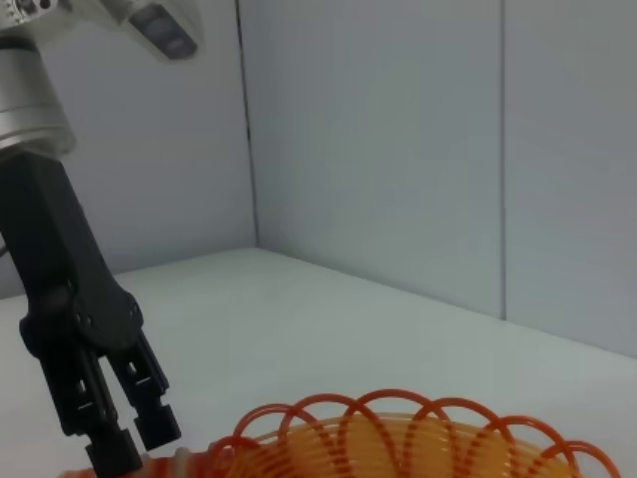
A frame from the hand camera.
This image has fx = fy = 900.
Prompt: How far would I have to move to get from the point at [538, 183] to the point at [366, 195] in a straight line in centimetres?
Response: 23 cm

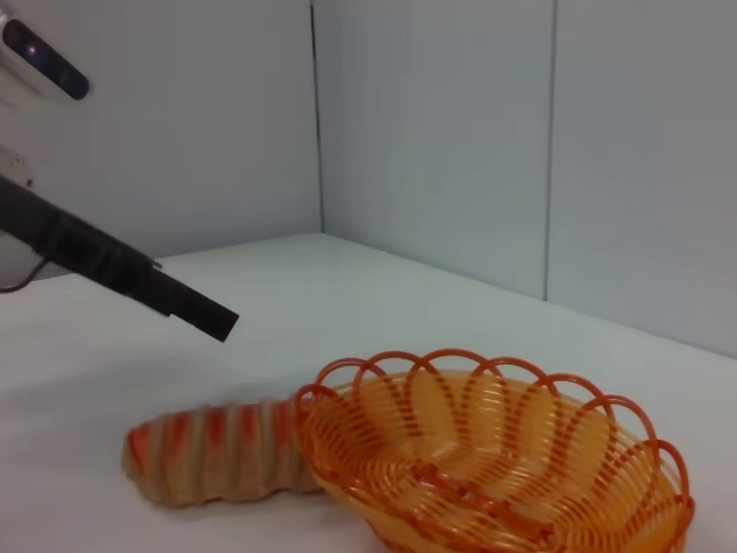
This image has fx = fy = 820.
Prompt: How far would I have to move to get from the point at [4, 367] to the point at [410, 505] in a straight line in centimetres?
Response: 40 cm

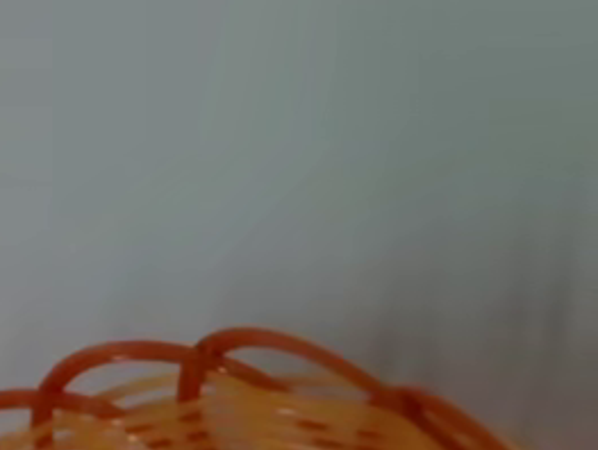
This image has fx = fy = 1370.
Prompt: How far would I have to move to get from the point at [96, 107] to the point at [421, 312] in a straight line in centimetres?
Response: 12 cm

